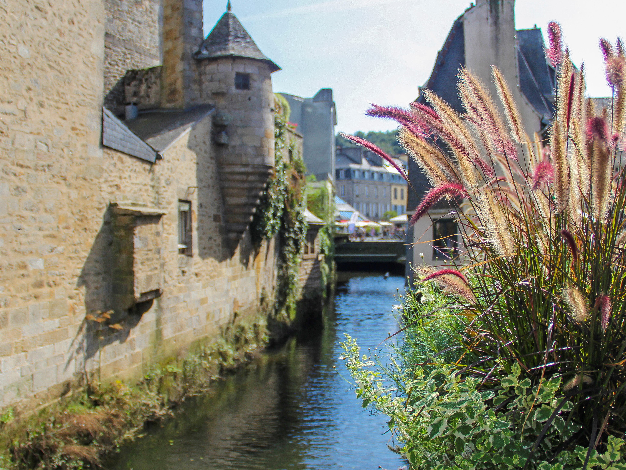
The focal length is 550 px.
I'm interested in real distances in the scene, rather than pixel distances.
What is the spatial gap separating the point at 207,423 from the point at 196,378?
1.58 meters

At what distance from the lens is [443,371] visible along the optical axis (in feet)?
6.81

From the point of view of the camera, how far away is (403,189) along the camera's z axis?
6423 cm

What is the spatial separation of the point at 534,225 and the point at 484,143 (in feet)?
1.42

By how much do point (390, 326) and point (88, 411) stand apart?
957 cm

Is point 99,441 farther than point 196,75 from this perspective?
No

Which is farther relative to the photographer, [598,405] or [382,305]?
[382,305]

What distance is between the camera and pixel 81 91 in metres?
7.30

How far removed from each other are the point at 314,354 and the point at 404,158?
45.2 m

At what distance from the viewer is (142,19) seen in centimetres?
1411

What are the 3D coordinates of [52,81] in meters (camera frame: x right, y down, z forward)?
(-3.21, -1.90, 6.83)

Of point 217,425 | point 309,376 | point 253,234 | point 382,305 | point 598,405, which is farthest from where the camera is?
point 382,305

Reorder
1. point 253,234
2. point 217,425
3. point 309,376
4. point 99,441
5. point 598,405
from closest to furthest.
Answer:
point 598,405
point 99,441
point 217,425
point 309,376
point 253,234

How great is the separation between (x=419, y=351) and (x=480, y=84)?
4.57ft

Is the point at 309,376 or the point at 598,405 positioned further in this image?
the point at 309,376

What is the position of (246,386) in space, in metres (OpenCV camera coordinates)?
(-1.23, 2.82, 10.33)

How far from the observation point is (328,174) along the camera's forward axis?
33.5m

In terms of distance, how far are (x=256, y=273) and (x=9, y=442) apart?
26.2 feet

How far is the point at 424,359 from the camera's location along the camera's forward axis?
279cm

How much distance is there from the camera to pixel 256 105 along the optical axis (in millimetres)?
11546

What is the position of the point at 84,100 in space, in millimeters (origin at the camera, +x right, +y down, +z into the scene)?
(-3038, -1782, 7357)

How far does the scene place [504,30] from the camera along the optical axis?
38.7 ft

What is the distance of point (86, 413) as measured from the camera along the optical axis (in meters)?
7.05
